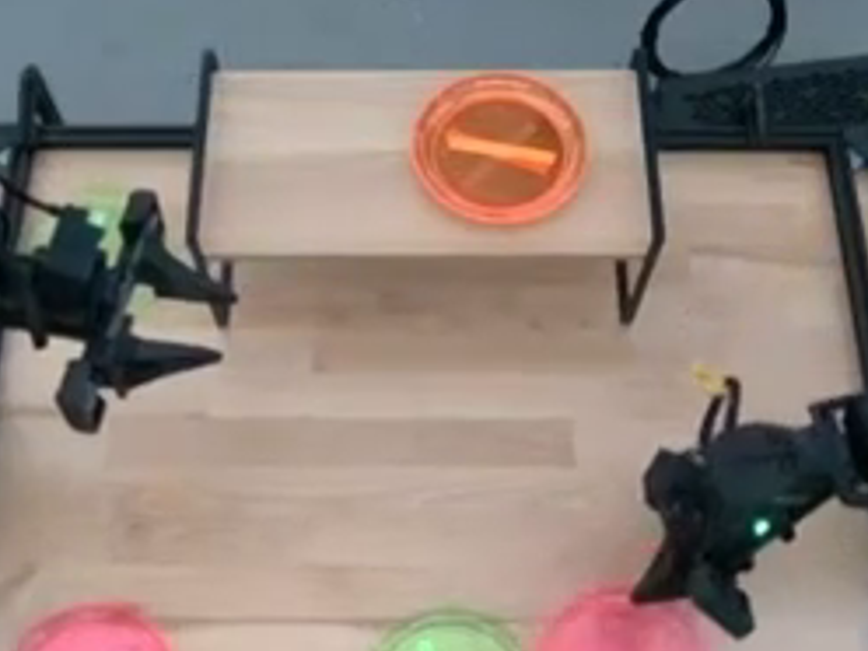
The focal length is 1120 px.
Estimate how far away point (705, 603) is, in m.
0.814
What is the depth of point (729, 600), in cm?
81.4
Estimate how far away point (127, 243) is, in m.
0.837
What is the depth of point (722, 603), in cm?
81.2
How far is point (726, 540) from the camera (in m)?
0.869
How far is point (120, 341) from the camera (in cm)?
77.3
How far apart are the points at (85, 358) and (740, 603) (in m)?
0.501
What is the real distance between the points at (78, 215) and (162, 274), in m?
0.085
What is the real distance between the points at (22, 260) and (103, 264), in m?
0.058
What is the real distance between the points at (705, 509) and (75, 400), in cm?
46.6
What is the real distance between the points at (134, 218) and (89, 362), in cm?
11.9
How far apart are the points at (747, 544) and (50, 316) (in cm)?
55.0
